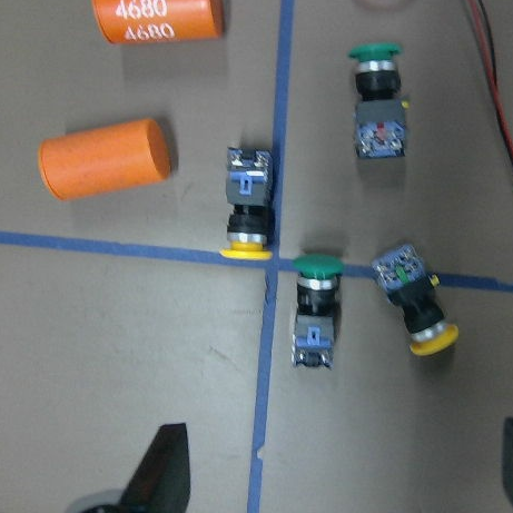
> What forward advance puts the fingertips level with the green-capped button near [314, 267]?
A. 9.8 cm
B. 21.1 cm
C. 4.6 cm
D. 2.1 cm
B.
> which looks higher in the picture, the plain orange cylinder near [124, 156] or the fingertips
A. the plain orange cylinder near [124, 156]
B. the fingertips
A.
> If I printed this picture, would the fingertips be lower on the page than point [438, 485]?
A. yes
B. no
B.
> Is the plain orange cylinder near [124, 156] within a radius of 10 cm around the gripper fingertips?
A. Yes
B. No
B.
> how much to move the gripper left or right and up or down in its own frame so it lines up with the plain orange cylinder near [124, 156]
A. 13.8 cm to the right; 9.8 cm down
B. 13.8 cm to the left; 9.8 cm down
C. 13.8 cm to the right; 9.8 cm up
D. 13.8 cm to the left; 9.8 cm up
D.
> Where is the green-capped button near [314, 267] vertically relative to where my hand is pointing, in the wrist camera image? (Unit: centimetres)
2.0 cm up
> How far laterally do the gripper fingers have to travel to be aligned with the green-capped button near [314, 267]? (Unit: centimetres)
0.5 cm to the left
